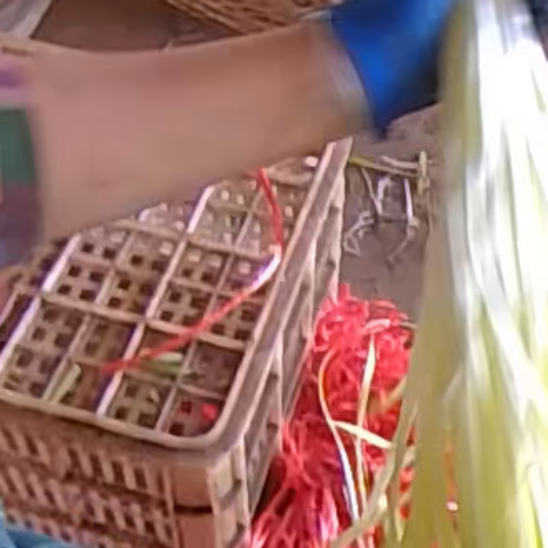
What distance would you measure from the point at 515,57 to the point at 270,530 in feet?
1.513

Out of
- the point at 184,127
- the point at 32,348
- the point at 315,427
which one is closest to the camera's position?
the point at 184,127

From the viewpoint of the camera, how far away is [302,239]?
0.701m

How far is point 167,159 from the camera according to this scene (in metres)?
0.422

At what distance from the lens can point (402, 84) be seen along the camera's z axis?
448 mm

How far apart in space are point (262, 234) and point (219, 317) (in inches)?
3.09

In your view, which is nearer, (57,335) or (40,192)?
(40,192)

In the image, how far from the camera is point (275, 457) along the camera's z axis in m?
0.790

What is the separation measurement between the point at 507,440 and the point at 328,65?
0.592 feet

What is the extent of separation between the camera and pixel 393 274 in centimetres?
99.8

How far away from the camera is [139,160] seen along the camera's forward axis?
1.382 feet

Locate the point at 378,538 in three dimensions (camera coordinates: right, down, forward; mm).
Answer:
(83, 208, 779)

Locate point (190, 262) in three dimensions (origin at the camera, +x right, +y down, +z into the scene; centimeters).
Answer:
(-5.8, -0.8, 68.5)

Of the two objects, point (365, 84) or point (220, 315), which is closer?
point (365, 84)

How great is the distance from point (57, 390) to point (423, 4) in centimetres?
33.7

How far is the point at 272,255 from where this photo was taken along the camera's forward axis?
2.250ft

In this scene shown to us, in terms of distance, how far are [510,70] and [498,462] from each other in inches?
7.17

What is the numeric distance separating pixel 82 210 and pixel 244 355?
0.231m

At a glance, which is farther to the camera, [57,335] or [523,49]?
[57,335]

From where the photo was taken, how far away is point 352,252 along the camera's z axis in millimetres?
1018

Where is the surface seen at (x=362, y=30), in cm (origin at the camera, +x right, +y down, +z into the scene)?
(3.9, -10.9, 43.2)

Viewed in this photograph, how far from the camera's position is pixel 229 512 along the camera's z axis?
2.216 ft

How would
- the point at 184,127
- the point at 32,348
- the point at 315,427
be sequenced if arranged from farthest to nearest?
the point at 315,427
the point at 32,348
the point at 184,127
